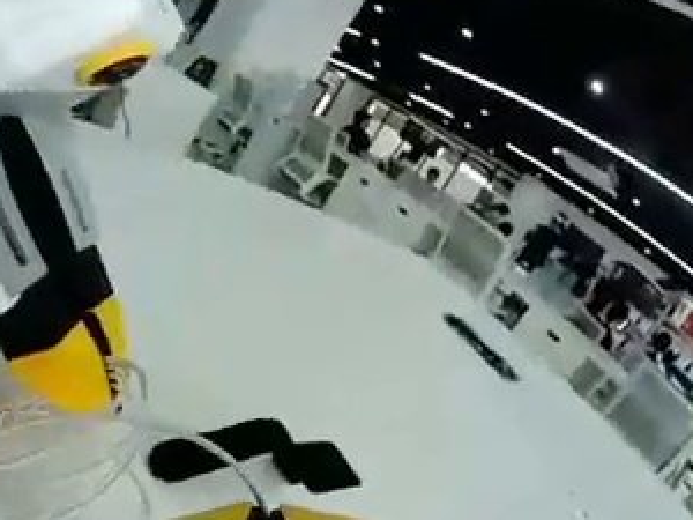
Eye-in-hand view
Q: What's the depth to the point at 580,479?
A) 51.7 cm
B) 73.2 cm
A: A) 51.7 cm
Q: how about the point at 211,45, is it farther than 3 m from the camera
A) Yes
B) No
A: A) Yes
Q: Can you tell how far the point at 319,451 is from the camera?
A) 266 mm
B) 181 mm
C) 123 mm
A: A) 266 mm
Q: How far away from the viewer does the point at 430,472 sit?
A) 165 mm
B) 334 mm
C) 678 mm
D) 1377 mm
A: B) 334 mm
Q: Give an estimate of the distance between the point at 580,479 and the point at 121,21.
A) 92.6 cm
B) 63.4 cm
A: B) 63.4 cm
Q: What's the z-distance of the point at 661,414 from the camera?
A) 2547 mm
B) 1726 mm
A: B) 1726 mm
